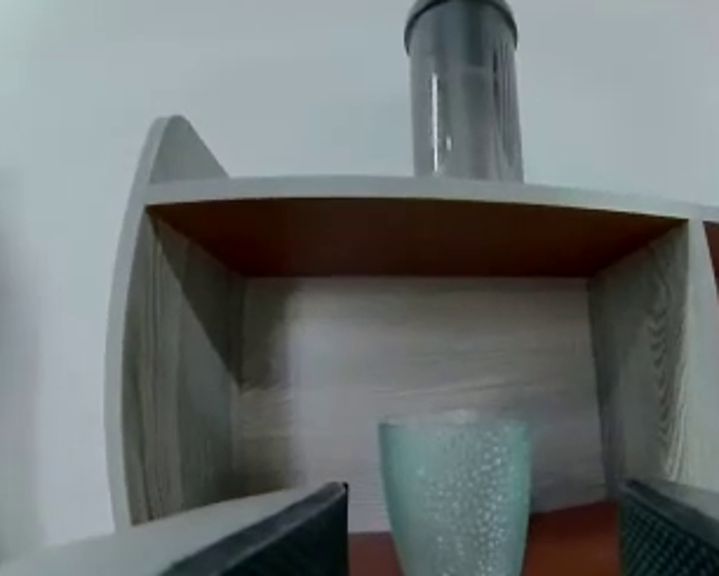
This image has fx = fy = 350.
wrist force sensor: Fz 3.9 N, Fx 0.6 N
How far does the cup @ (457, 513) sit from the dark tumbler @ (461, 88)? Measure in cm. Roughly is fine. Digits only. 24
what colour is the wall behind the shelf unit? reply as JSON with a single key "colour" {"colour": "white"}
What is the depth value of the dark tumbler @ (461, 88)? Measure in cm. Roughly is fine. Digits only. 21
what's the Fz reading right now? Fz is reading 3.9 N.
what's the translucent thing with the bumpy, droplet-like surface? It's a cup.
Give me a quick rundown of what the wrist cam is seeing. The camera is looking at a light wood-grain shelf unit against a pale wall, with a translucent pale green cup in its open compartment. A grey cylindrical container with a dark lid stands on top of the unit. The two dark-padded gripper fingers show at the bottom, on either side of the cup.
